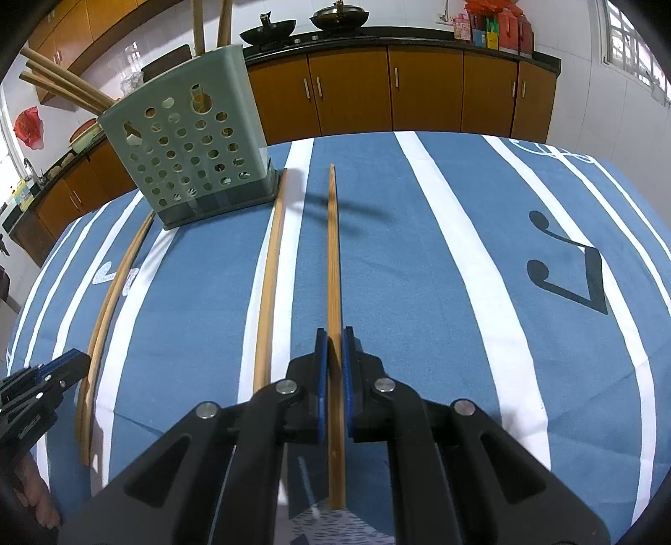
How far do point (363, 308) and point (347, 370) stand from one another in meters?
0.057

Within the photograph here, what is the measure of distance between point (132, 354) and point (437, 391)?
201 mm

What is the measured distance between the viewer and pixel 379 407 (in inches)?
2.86

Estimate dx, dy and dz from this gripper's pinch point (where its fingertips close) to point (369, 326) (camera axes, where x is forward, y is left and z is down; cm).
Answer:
(0.7, -1.8, -0.8)

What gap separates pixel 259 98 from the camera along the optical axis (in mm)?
1023

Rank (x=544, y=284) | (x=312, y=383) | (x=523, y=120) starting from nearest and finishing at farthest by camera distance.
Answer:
(x=312, y=383), (x=544, y=284), (x=523, y=120)

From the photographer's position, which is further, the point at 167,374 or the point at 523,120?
the point at 523,120

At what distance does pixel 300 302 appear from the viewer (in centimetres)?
15.2

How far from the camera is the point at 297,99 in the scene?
1.054 metres

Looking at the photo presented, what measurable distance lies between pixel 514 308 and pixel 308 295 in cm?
12.8

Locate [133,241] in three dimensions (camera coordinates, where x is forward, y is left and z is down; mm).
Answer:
(220, 222, -35)

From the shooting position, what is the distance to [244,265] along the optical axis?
7.01 inches

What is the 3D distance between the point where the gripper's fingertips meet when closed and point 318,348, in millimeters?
27

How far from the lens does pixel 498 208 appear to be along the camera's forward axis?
0.185 metres

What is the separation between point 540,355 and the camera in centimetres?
10.6

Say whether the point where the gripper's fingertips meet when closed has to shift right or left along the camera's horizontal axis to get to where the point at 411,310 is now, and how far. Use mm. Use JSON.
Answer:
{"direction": "right", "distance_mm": 42}

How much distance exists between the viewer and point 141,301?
0.561 ft

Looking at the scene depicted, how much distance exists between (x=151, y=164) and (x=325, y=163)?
17.7cm

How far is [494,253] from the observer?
0.509 feet

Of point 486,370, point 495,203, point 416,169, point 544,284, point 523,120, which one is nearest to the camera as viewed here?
point 486,370

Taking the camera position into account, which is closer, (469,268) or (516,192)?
(469,268)

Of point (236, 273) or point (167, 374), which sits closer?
point (167, 374)

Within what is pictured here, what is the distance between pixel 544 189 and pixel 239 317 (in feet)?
1.032

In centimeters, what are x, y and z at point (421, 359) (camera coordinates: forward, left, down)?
(12.1, -4.4, 4.3)

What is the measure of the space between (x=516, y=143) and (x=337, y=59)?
1.060 m

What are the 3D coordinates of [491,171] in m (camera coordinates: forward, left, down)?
(0.223, -0.168, -0.109)

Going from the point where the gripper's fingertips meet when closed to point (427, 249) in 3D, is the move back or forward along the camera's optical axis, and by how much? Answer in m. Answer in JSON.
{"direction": "forward", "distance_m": 0.037}
